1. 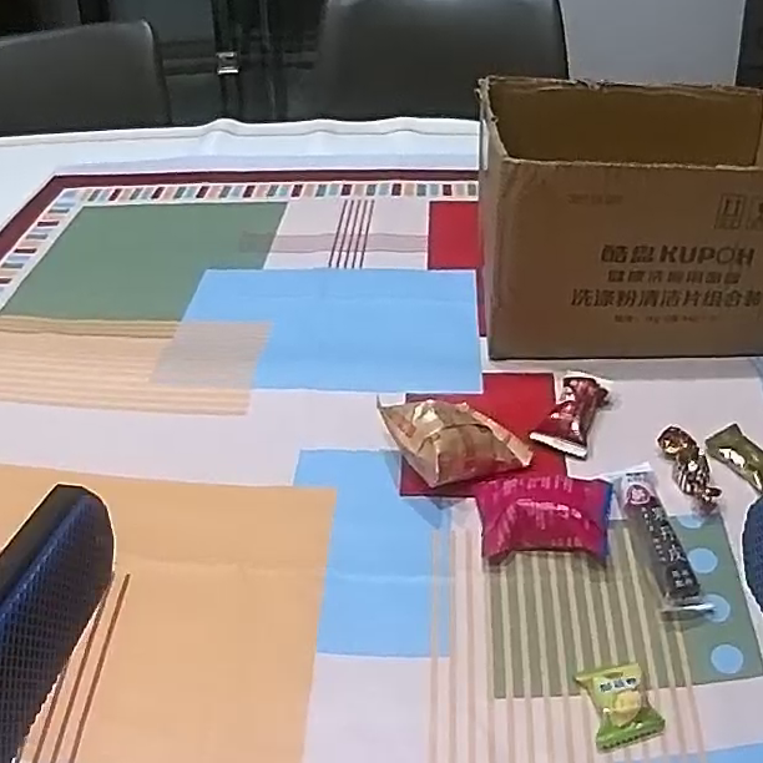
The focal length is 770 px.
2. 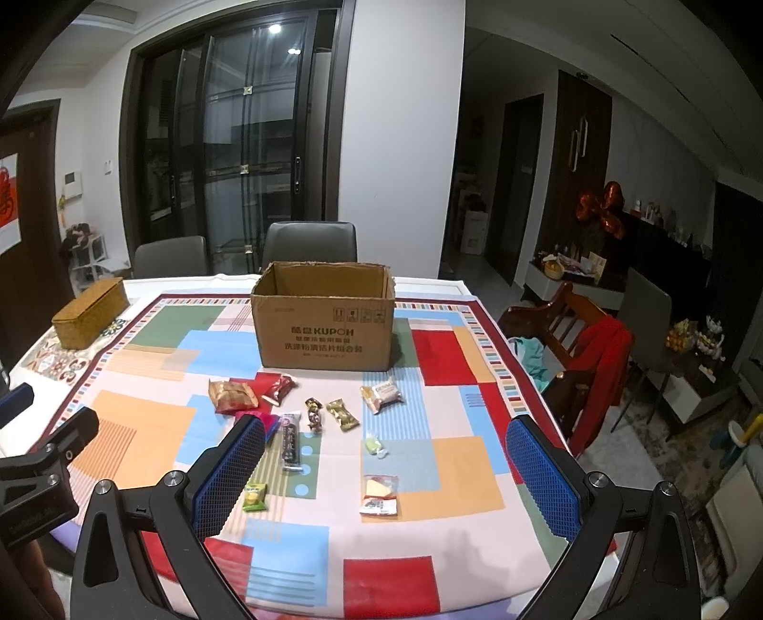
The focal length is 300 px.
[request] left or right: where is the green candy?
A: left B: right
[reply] A
